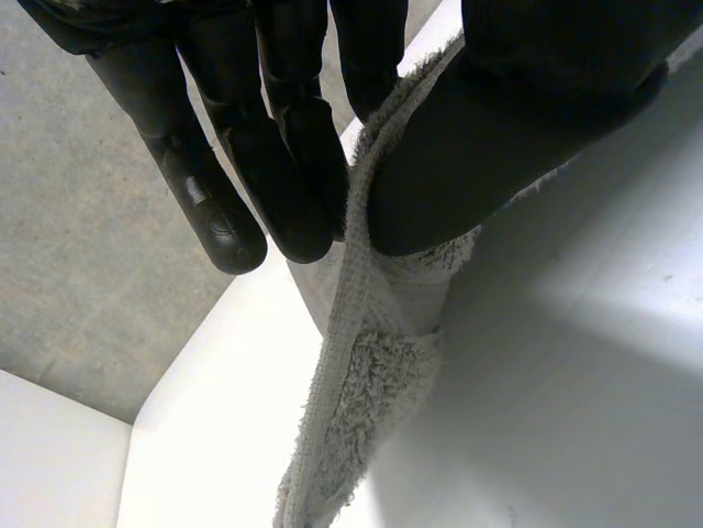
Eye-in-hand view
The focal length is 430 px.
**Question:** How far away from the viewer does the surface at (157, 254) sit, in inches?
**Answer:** The depth is 24.4 inches.

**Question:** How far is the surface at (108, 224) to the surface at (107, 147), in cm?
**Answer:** The distance is about 10.3 centimeters.

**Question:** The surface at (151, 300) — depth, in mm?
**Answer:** Maybe 628 millimeters.

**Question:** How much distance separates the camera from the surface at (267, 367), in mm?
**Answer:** Its depth is about 403 millimeters.

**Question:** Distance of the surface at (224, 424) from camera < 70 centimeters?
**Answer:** yes

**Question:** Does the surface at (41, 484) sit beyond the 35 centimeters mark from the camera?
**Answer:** yes

